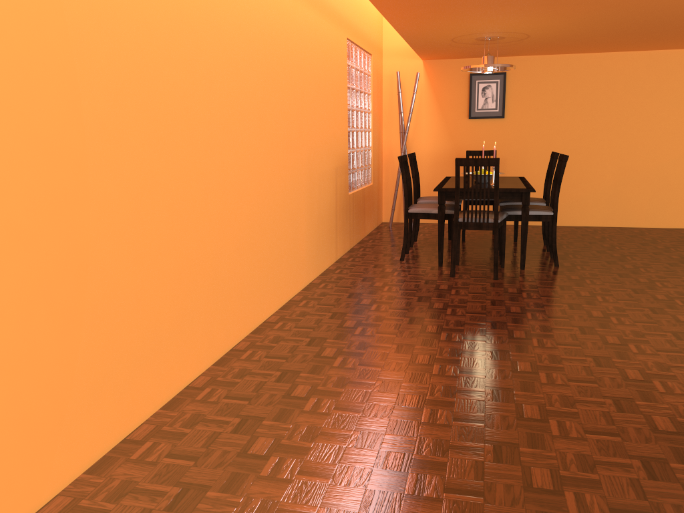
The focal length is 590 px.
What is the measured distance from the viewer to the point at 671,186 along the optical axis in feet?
19.2

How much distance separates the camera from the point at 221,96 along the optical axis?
8.30ft

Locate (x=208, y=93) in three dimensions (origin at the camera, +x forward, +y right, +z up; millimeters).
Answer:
(2414, -543, 663)

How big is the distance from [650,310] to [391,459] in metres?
2.11

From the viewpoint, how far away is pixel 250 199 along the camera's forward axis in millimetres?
2878

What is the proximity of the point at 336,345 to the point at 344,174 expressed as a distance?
2280 mm

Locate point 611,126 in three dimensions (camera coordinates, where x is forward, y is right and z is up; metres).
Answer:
(5.89, 2.68, 1.29)

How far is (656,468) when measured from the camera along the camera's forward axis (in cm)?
171

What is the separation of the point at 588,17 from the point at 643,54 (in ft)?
7.02

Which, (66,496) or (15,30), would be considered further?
(66,496)

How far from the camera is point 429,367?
2.47 meters

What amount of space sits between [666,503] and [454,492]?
0.55 metres

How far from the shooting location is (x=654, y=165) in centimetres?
587

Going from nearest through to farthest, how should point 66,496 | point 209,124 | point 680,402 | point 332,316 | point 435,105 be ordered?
point 66,496, point 680,402, point 209,124, point 332,316, point 435,105

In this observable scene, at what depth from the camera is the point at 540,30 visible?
14.7 feet

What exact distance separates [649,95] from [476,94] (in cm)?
164

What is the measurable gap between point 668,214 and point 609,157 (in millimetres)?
823

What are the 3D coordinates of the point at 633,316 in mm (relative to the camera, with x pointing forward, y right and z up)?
(3118, 1535, -315)

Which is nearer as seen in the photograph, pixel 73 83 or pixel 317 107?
pixel 73 83

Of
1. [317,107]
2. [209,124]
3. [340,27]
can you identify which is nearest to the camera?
[209,124]

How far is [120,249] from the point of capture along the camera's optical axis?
1.86m

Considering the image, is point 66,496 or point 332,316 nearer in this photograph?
point 66,496

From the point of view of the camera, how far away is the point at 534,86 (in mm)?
5981
